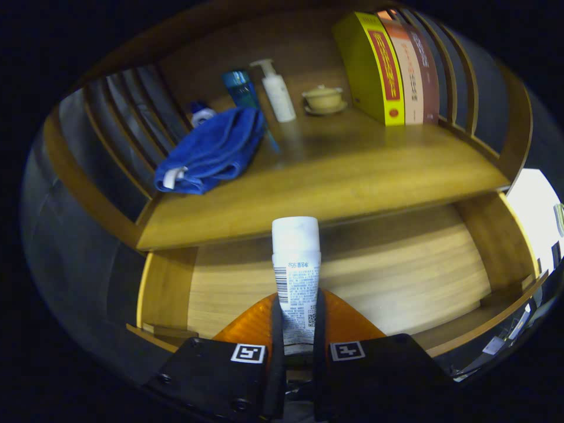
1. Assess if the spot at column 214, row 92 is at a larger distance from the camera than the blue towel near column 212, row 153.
yes
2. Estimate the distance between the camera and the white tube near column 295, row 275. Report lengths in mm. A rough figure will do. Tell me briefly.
It's 113 mm away.
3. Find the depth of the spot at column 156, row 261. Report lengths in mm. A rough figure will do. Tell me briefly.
It's 235 mm away.
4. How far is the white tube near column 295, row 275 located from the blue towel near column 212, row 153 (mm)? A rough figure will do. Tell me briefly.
approx 219 mm
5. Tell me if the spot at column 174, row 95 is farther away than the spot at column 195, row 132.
yes
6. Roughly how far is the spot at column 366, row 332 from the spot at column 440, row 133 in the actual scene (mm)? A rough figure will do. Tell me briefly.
Best guess: 340 mm.
